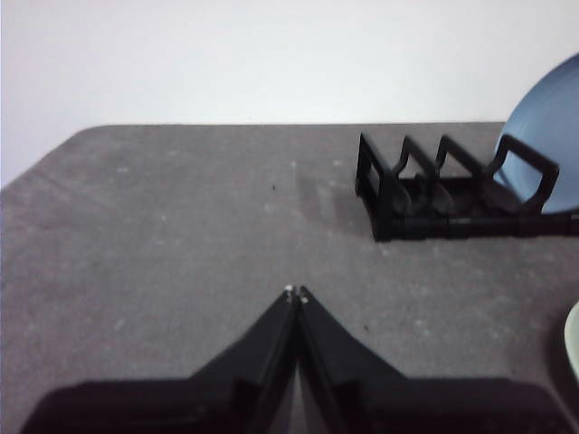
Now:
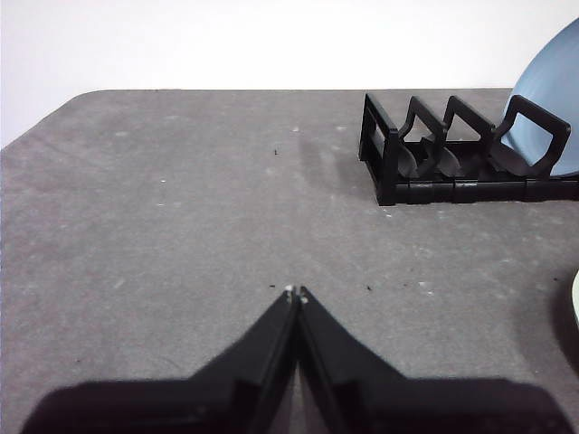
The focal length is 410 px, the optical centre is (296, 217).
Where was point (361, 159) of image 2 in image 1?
[357, 195]
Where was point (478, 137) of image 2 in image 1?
[470, 175]
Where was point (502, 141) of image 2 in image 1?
[494, 177]
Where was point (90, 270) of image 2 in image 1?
[91, 311]
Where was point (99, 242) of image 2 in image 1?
[99, 282]
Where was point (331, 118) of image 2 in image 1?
[328, 153]
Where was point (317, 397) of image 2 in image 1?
on the gripper
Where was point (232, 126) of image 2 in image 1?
[231, 161]
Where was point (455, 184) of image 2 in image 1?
[449, 221]
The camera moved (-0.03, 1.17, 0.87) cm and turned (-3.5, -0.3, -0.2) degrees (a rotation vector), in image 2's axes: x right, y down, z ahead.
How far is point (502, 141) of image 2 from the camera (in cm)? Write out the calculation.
Match in image 1: (494, 177)
Lens distortion: small
Without the rotation = (494, 177) rotated by (3.5, 0.3, 0.2) degrees = (498, 152)
Parallax in y = 152 - 141 = 11 px
Pixels from centre = 152 - 217 = -65 px
Depth = (focal length * move down - pixels from centre * move ahead) / parallax = (410 * 1.17 - (-65) * 0.87) / 11 = (479.7 - (-56.55)) / 11 = 536.25 / 11 = 48.8 cm
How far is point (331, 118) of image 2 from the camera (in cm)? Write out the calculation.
Match in image 1: (328, 153)
Lens distortion: small
Without the rotation = (328, 153) rotated by (3.5, 0.3, 0.2) degrees = (331, 127)
Parallax in y = 127 - 118 = 9 px, too small to triangulate
Depth by eye ≈ 62.1 cm
